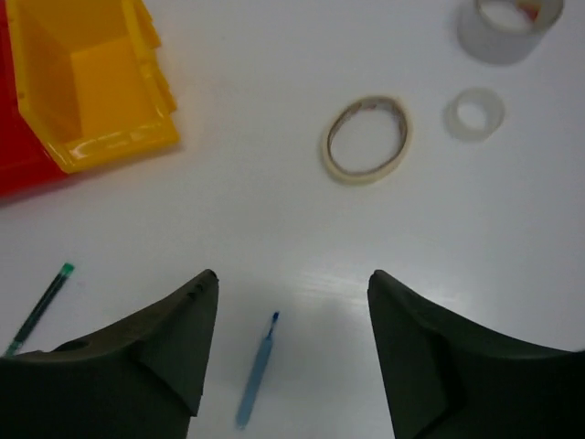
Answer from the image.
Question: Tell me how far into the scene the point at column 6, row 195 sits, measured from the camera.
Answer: About 35.7 cm

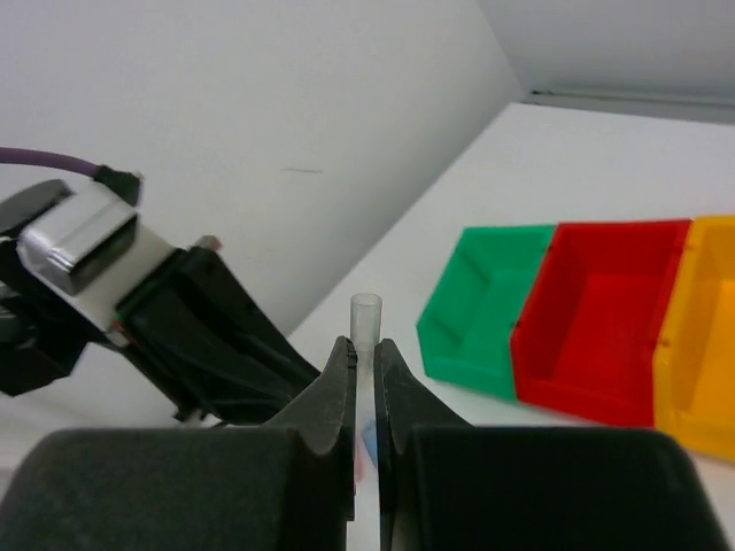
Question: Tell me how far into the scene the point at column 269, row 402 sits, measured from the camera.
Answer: About 25.4 cm

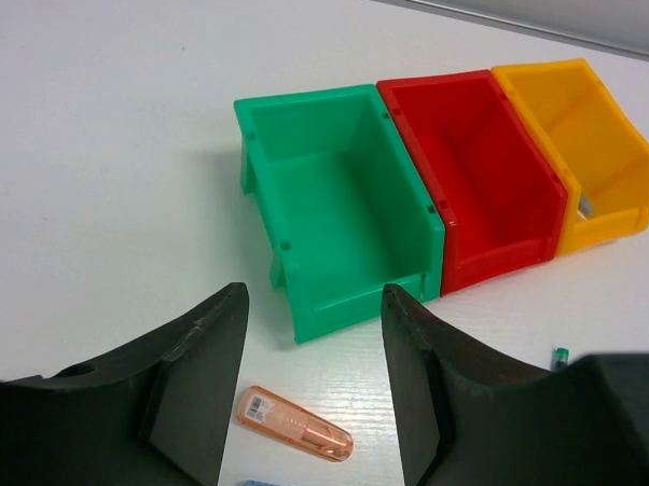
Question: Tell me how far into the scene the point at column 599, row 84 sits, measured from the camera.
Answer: About 40.7 cm

